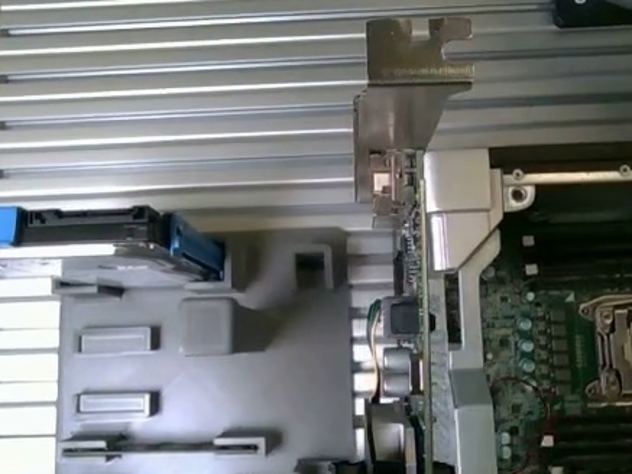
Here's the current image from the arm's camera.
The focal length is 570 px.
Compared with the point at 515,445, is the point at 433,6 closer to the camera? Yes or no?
No
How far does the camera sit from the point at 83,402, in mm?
Approximately 415 millimetres
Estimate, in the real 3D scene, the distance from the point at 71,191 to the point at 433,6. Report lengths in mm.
Approximately 328 millimetres
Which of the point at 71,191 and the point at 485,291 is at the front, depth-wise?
The point at 485,291
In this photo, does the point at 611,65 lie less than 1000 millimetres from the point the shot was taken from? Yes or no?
Yes
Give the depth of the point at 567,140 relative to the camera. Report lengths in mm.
Approximately 438 millimetres
